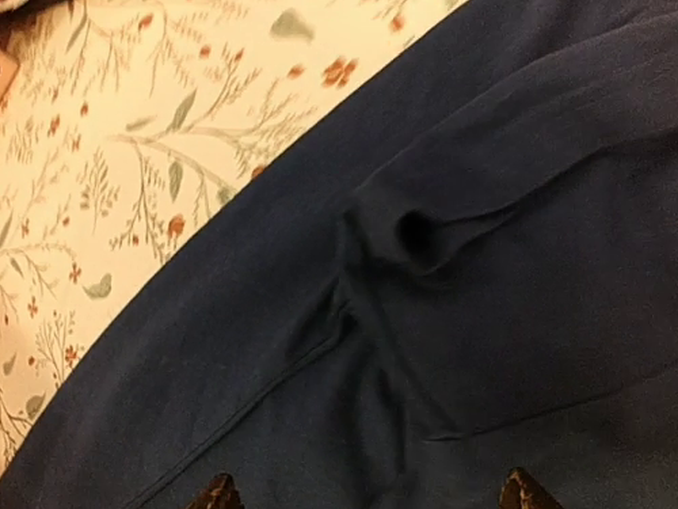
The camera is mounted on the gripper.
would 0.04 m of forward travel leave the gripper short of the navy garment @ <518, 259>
yes
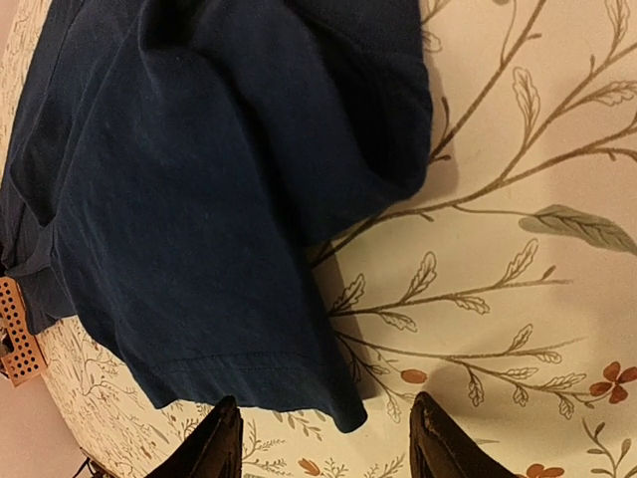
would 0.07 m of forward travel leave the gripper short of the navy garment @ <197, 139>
no
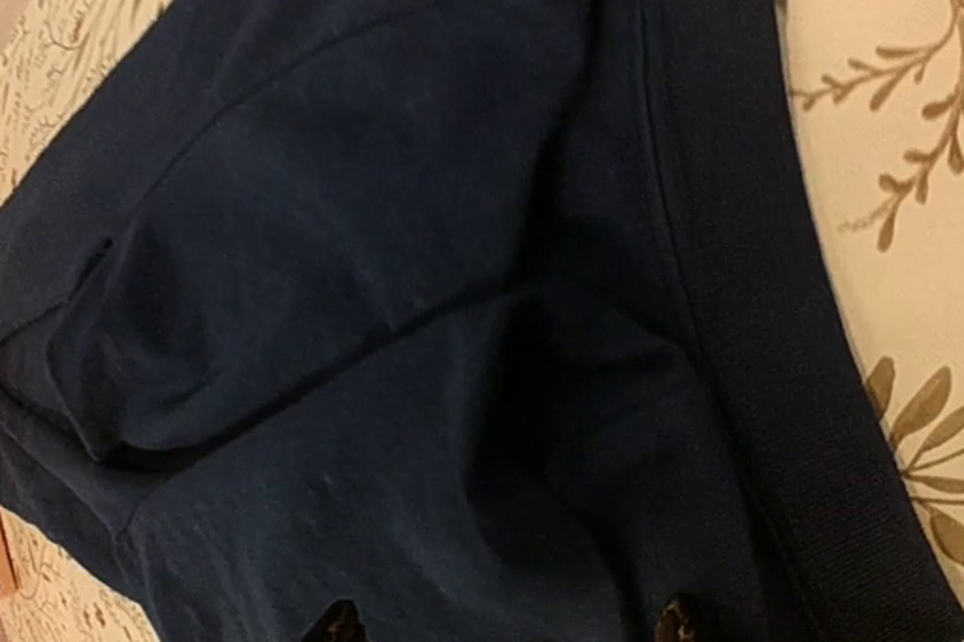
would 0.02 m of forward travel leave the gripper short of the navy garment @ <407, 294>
yes
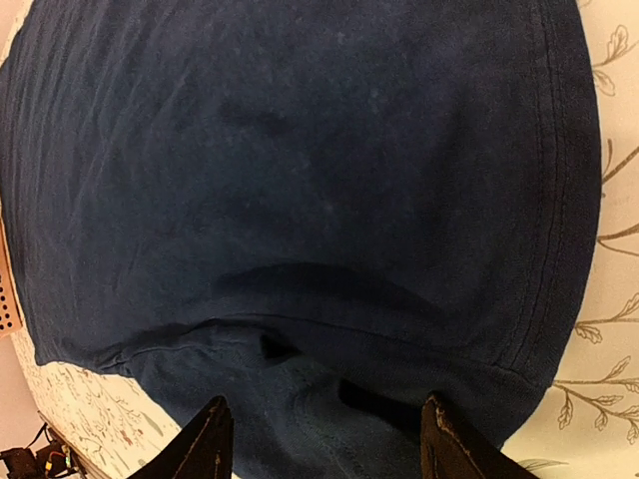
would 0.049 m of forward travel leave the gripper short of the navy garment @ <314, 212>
no
